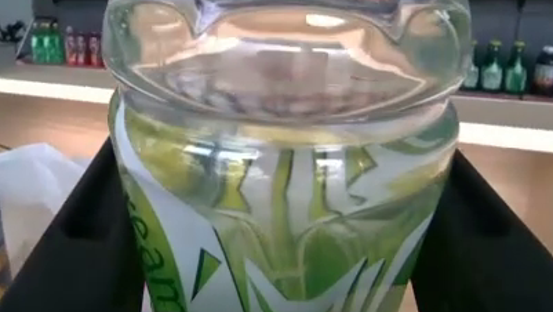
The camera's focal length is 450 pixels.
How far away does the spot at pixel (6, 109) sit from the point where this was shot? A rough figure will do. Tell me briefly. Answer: I'd estimate 27 inches.
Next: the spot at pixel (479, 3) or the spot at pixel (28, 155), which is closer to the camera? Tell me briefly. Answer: The nearer one is the spot at pixel (28, 155).
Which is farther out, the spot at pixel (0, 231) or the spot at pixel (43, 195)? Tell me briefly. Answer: Probably the spot at pixel (43, 195).
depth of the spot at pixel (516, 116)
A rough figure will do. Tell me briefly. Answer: Maybe 17 inches.
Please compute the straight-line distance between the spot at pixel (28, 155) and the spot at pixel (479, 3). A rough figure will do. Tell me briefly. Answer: Looks like 66 inches.
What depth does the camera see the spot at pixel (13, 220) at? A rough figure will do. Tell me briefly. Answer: Roughly 15 inches.
